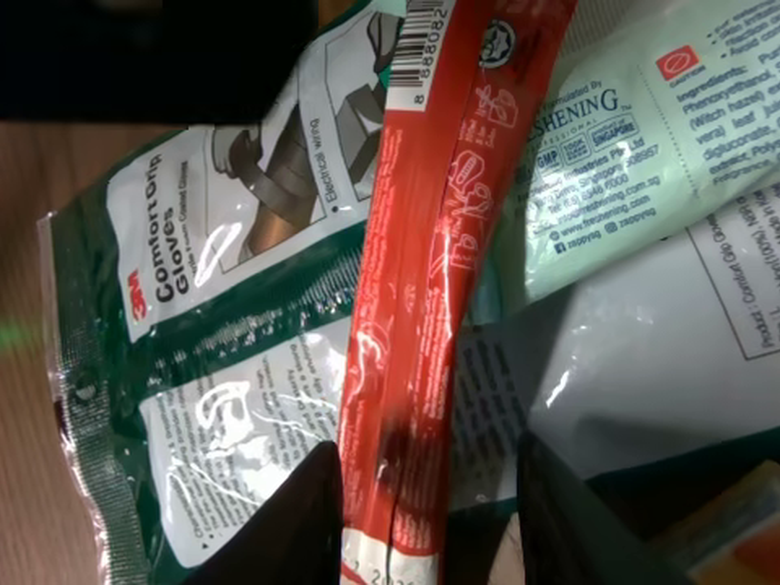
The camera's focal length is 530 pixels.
The packet seen at [732, 91] is the target. How far do I shift sideways and vertically to align? -> About 1.8 inches to the right and 2.6 inches up.
How far in the gripper's pointing direction does the packet seen at [732, 91] lie beyond the fingertips? -> 0.4 inches in the pointing direction.
